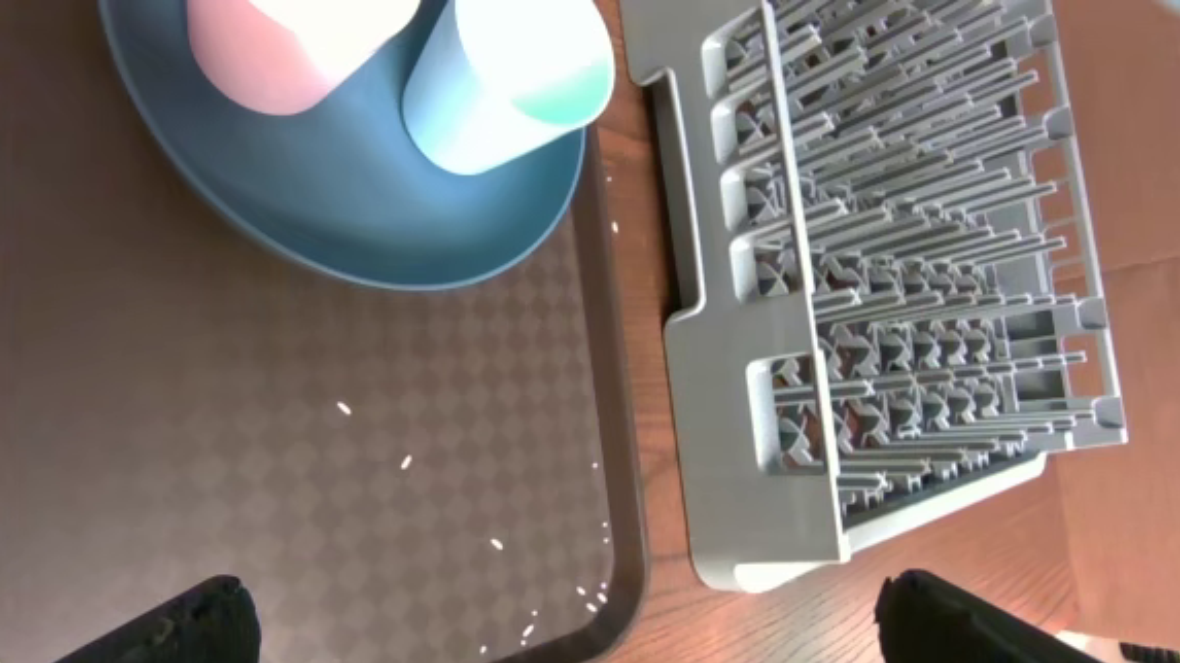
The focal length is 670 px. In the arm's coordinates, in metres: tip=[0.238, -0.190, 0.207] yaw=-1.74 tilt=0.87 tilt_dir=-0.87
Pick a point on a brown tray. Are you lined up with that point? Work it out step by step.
Brown tray: at (272, 474)
Going straight down, the gripper lands at: (230, 525)
Error right in the picture ≈ 0.015 m
Error up in the picture ≈ 0.020 m
Picture right, in the arm's axes = (cos(yaw), sin(yaw)) = (cos(-1.74), sin(-1.74)) = (-0.168, -0.986)
Picture up, in the arm's axes = (-sin(yaw), cos(yaw)) = (0.986, -0.168)
Move = error right · picture right + error up · picture up = 0.015 · (-0.168, -0.986) + 0.020 · (0.986, -0.168) = (0.017, -0.018) m
New position = tip + move = (0.238, -0.190) + (0.017, -0.018) = (0.255, -0.208) m
Length of the move = √(0.017² + (-0.018)²) = 0.025 m
Lined up (within 0.02 m)? 0.025 ≥ 0.02, so no
